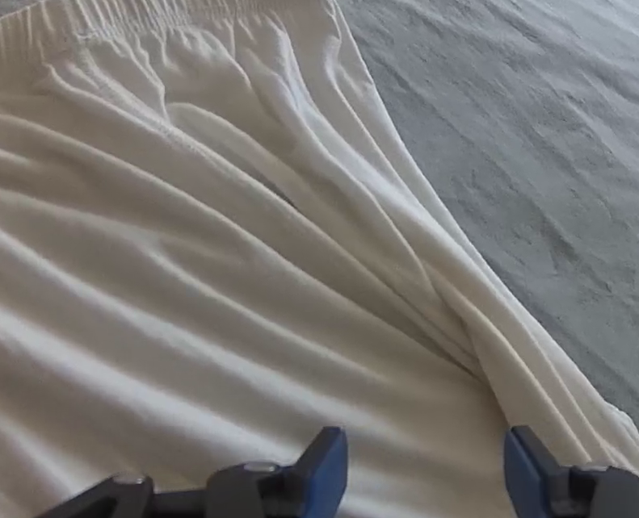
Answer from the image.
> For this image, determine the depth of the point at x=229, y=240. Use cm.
18.0 centimeters
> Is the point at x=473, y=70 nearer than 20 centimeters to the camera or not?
no
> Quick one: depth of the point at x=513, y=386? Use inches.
7.3 inches
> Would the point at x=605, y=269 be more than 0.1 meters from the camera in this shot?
yes
